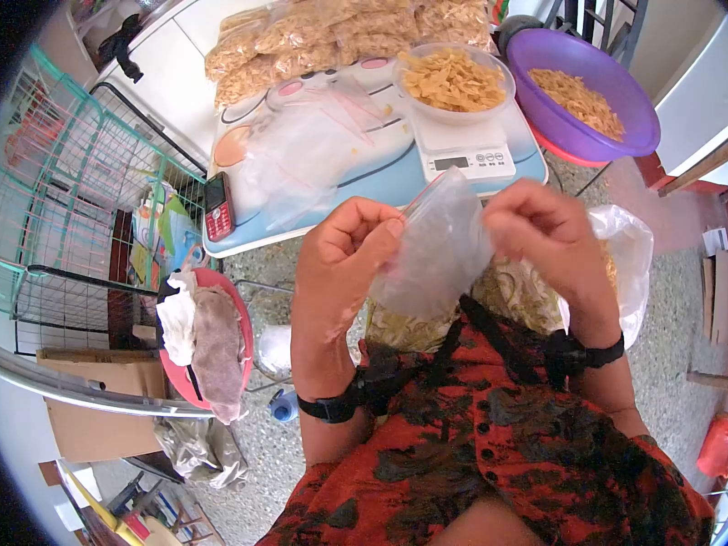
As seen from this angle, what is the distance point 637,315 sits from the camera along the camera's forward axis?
37.2 cm

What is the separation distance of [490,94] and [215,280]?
23.79 inches

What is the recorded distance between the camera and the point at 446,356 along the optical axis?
0.353 meters

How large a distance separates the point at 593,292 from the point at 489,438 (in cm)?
15.3

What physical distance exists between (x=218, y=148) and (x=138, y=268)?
1.186 metres

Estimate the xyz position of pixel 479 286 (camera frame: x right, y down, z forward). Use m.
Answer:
(0.197, 0.023, 0.450)

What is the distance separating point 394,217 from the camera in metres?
0.221

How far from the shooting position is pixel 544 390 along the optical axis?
0.721ft

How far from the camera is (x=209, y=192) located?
1.430ft

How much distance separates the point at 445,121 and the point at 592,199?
37.23 inches

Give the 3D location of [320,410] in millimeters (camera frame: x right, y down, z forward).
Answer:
(-45, 136, 253)

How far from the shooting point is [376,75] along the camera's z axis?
0.435 metres

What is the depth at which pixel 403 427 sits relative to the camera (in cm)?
24.6

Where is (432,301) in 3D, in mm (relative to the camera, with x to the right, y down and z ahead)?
(94, 40, 377)

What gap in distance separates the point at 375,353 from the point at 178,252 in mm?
1080

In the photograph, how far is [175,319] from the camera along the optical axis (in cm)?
48.7

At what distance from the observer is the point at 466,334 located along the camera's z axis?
37.7cm
